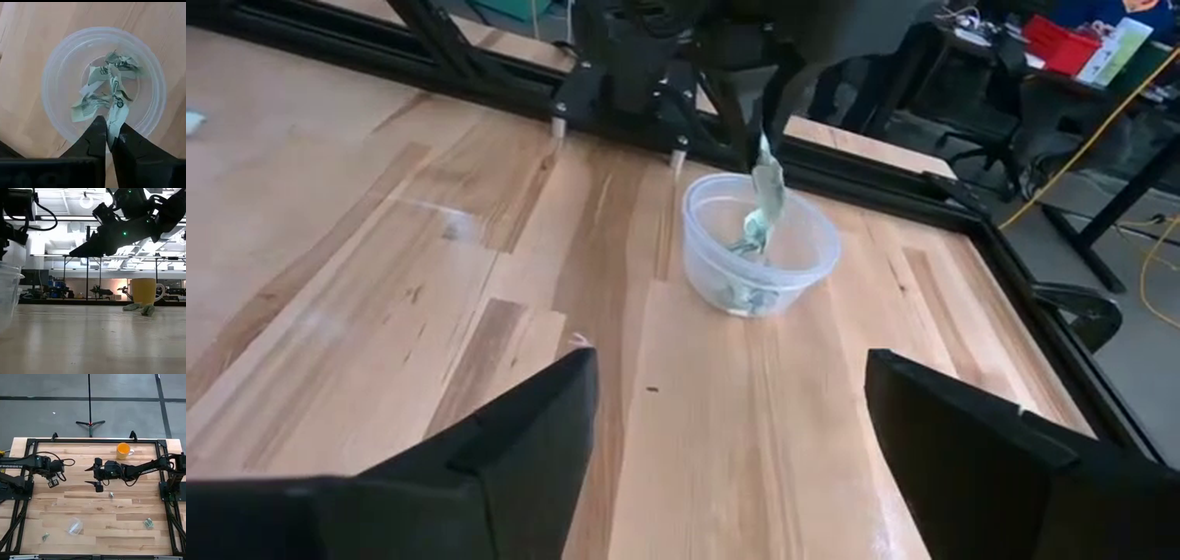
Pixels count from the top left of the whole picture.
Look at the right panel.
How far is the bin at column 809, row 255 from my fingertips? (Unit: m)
0.238 meters
